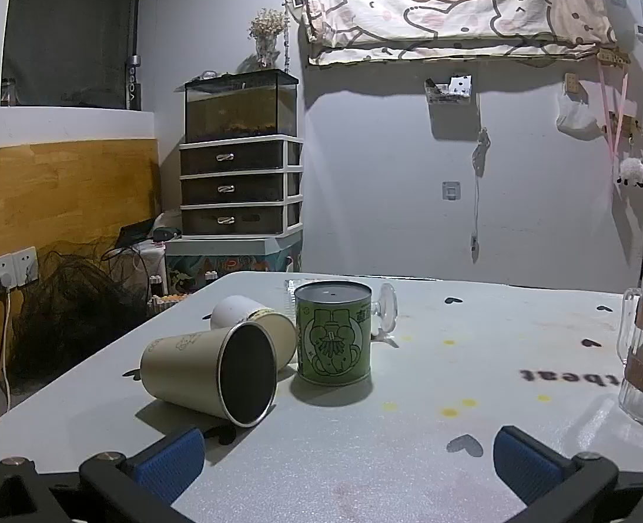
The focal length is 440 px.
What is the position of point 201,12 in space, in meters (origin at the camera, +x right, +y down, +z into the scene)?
(-0.439, -0.914, 1.365)

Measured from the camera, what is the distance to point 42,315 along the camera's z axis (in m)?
0.84

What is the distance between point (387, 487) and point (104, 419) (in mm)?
254

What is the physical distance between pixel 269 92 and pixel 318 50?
22.5cm

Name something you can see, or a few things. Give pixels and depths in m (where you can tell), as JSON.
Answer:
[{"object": "green mug", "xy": [334, 332], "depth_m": 0.387}, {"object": "beige cup", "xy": [206, 377], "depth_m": 0.306}, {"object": "wine glass", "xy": [387, 309]}, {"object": "white table", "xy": [350, 486], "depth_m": 0.259}]

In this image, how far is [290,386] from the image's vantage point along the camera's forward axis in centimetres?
39.8

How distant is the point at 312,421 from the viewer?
340 mm

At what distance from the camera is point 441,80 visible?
3.973 feet

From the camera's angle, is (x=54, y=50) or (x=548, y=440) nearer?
(x=548, y=440)

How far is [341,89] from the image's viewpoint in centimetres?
130.2

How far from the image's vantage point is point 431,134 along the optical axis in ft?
4.14

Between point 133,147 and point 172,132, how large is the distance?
0.531 ft

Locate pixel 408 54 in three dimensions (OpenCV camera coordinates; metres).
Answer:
(0.246, -0.625, 1.186)

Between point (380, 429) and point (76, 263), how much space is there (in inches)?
34.09

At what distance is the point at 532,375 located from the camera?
0.40 metres

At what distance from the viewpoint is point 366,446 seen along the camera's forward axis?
0.30m

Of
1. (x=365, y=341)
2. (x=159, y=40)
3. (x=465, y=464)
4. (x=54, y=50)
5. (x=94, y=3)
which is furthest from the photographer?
(x=159, y=40)

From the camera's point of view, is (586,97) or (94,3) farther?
(94,3)
